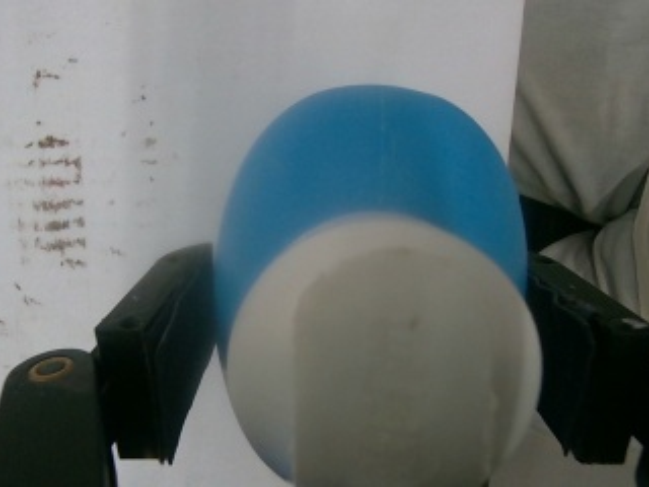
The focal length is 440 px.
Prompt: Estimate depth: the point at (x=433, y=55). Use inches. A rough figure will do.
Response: ~8 inches

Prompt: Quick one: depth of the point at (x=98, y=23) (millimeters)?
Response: ~216 millimeters

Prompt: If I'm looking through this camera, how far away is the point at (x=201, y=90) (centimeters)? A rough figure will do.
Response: ~22 centimeters

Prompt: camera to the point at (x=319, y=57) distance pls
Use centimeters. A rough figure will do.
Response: ~22 centimeters

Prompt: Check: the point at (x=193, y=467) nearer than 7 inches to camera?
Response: No

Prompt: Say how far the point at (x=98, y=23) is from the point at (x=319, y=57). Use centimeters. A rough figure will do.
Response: ~11 centimeters

